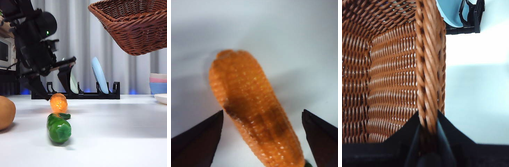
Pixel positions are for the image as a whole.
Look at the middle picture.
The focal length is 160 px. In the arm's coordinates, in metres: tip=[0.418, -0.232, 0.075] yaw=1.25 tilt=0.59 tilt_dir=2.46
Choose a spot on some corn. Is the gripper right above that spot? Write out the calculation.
Corn: pixel (253, 111)
Spot straight below the gripper: (262, 115)
Error right in the picture ~ -0.007 m
Error up in the picture ~ 0.003 m
Picture right, in the arm's axes = (cos(yaw), sin(yaw)) = (cos(1.25), sin(1.25)) = (0.315, 0.949)
Picture up, in the arm's axes = (-sin(yaw), cos(yaw)) = (-0.949, 0.315)
Move = error right * picture right + error up * picture up = -0.007 * (0.315, 0.949) + 0.003 * (-0.949, 0.315) = (-0.005, -0.006) m
New position = tip + move = (0.418, -0.232) + (-0.005, -0.006) = (0.413, -0.238) m
Distance to move = sqrt((-0.005)**2 + (-0.006)**2) = 0.008 m
Lined up (within 0.02 m)? 0.008 < 0.02, so yes
